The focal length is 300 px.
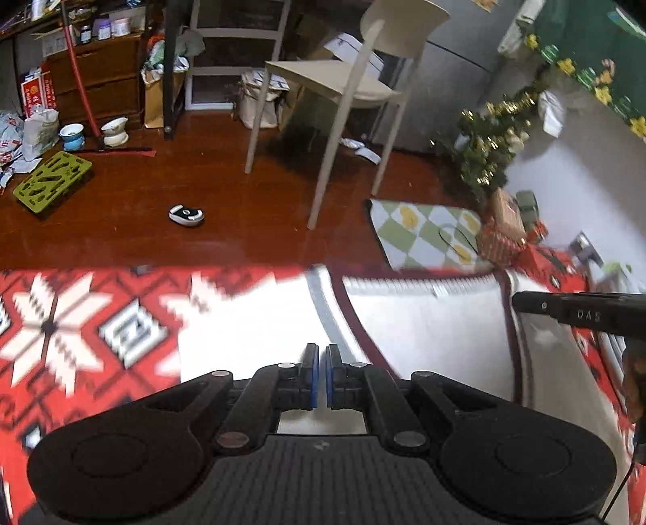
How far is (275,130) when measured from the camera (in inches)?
49.51

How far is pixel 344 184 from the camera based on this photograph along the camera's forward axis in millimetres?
1110

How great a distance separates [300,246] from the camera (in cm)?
88.2

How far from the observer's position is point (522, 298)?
0.220 meters

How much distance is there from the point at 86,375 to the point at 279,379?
12.4 centimetres

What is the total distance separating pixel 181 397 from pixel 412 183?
4.329 ft

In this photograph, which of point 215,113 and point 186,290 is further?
point 215,113

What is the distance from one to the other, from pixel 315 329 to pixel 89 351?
0.458 feet

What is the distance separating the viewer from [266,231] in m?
0.885

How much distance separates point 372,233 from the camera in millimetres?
988

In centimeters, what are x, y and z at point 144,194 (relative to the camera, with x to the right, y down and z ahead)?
(-61.0, -30.2, 86.9)

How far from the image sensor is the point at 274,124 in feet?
4.132

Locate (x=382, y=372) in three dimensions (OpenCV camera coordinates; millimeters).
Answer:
(21, 31, 98)

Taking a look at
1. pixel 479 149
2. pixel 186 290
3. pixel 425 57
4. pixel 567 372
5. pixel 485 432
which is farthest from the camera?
pixel 479 149

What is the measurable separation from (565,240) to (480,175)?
49.0 cm

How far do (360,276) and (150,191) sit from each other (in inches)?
37.93

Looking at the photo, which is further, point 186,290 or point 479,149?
point 479,149

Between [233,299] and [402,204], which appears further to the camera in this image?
[402,204]

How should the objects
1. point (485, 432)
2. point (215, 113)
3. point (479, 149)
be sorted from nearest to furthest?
1. point (485, 432)
2. point (479, 149)
3. point (215, 113)

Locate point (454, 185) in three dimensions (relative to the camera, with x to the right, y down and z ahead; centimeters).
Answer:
(65.5, -48.2, 133.4)

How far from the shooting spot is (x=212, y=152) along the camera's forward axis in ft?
3.513

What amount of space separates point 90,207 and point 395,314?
1073 millimetres

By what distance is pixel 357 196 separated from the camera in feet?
3.560
